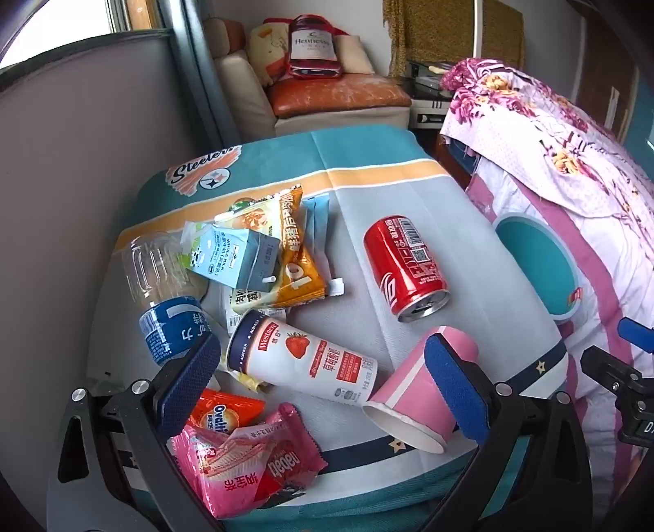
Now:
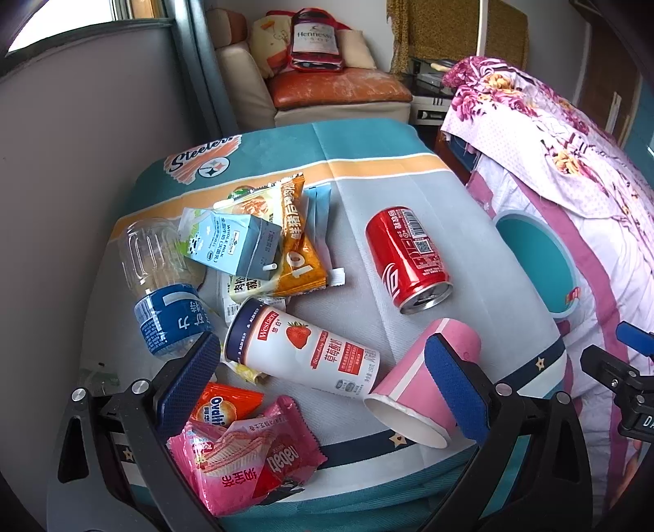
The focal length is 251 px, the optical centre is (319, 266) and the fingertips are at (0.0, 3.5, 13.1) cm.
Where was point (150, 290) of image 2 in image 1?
[154, 303]
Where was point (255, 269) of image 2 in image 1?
[255, 282]
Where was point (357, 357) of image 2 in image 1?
[355, 366]
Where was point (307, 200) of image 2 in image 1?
[305, 212]
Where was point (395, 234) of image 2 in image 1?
[392, 243]
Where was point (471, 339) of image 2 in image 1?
[468, 348]
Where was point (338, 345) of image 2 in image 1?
[336, 354]
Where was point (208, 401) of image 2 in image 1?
[211, 409]
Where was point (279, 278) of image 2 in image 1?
[278, 289]
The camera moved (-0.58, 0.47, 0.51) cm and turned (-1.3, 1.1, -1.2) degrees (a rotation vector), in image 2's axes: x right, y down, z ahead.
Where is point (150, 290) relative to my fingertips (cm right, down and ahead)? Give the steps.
In image 1: (154, 303)
Lens distortion: too large to triangulate
Depth by eye: about 18.2 cm
Right of the camera: about -14.8 cm
Down from the camera: about 2.1 cm
From the fingertips = (right, down, depth) - fingertips = (-14.8, 2.1, 18.2) - (0.0, 3.5, 13.1) = (-14.8, -1.4, 5.1) cm
Between the fingers? no
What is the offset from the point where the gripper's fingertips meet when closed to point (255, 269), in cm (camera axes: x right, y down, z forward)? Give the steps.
In image 1: (255, 282)
Lens distortion: small
Corrected for the turn = (255, 282) rotated by (1.3, -1.1, 1.2) degrees = (250, 275)
Disparity in y = 275 - 269 = 6 px, too small to triangulate
Depth by eye: about 19.1 cm
Right of the camera = (x - centre x) * depth / focal length = (255 - 319) * 19.1 / 251 = -4.9 cm
Down from the camera = (y - centre y) * depth / focal length = (269 - 266) * 19.1 / 251 = 0.2 cm
From the fingertips = (right, down, depth) - fingertips = (-4.9, 0.2, 19.1) - (0.0, 3.5, 13.1) = (-4.9, -3.3, 6.0) cm
Between the fingers? no
